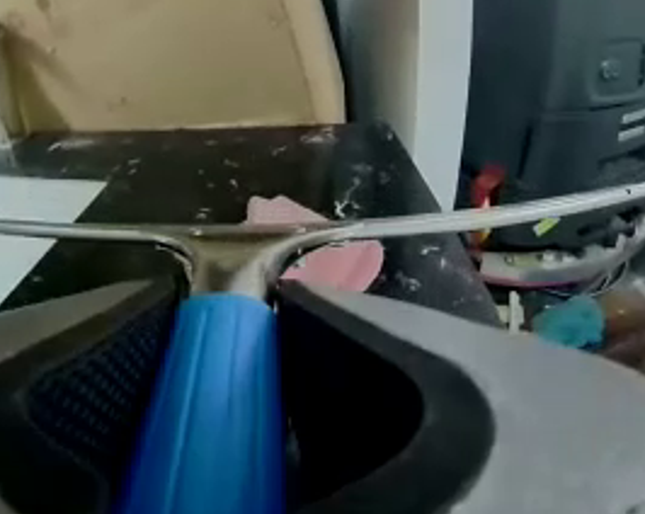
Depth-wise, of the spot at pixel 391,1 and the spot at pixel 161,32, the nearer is the spot at pixel 161,32.
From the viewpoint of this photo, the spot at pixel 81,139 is 378 millimetres away.
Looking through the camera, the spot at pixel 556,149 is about 712 millimetres away.
